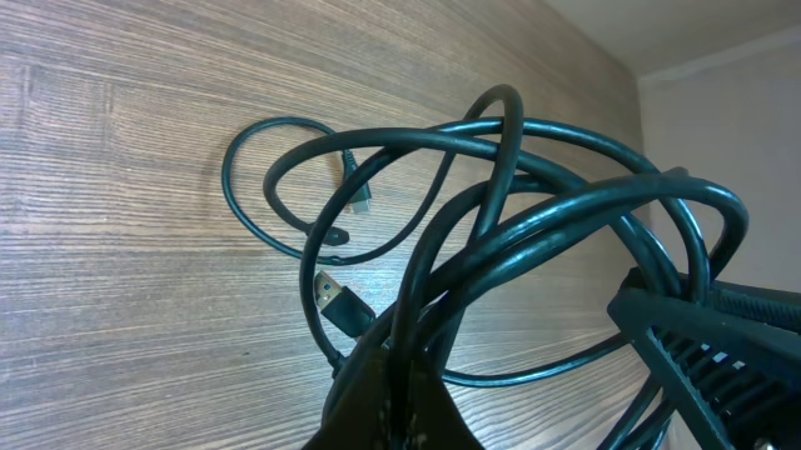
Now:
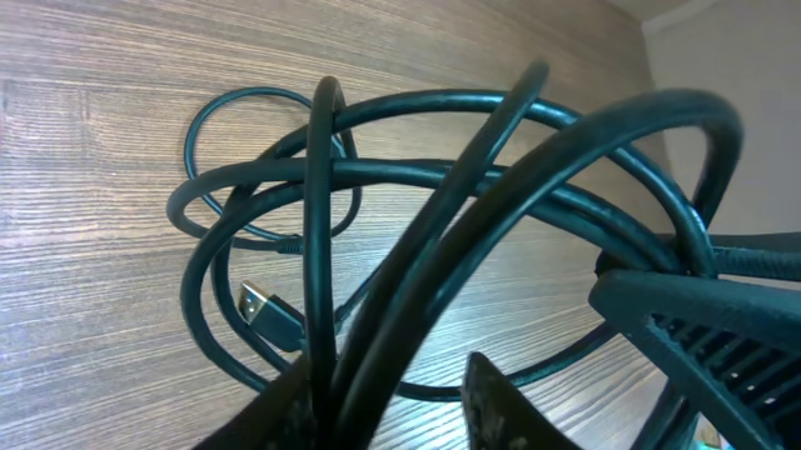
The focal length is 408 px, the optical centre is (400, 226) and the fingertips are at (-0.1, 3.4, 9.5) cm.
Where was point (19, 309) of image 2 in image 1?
[16, 297]
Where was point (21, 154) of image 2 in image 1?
[40, 140]
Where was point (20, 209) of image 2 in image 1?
[32, 195]
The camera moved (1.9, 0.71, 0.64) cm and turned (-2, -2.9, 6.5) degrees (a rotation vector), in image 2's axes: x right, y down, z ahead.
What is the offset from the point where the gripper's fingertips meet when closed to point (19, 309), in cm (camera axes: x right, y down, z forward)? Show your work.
Same point in image 1: (16, 297)
Lens distortion: small
With the camera's turn undone = (16, 297) rotated by (2, 2.9, -6.5) degrees = (65, 319)
Shift in x = 65 − 19 = 46 px
Pixels from centre = 65 − 400 = -335 px
Depth = (focal length × move right − pixels from centre × move ahead) ÷ shift = (408 × 1.9 − (-335) × 0.64) ÷ 46 = (775.2 − (-214.4)) ÷ 46 = 989.6 ÷ 46 = 21.5 cm
Right of the camera ≈ -20.4 cm
Down from the camera ≈ 4.5 cm
Offset = (right, down, depth) − fingertips = (-20.4, 4.5, 21.5) − (-0.1, 3.4, 9.5) = (-20.3, 1.1, 12.0) cm
Between the fingers? no
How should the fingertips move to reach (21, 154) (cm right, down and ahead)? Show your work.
Same point in image 1: (40, 140)
Lens distortion: small
With the camera's turn undone = (40, 140) rotated by (2, 2.9, -6.5) degrees = (65, 168)
Shift in x = 65 − 21 = 44 px
Pixels from centre = 65 − 400 = -335 px
Depth = (focal length × move right − pixels from centre × move ahead) ÷ shift = (408 × 1.9 − (-335) × 0.64) ÷ 44 = (775.2 − (-214.4)) ÷ 44 = 989.6 ÷ 44 = 22.5 cm
Right of the camera ≈ -21.2 cm
Down from the camera ≈ -4.0 cm
Offset = (right, down, depth) − fingertips = (-21.2, -4.0, 22.5) − (-0.1, 3.4, 9.5) = (-21.1, -7.4, 13.0) cm
Between the fingers? no
